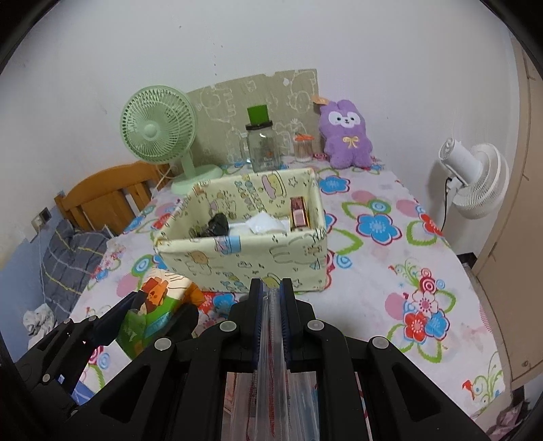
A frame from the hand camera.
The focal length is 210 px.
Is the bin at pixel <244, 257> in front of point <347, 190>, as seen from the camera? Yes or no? yes
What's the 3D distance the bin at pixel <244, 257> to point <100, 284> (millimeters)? ~346 mm
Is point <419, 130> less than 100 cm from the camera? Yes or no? yes
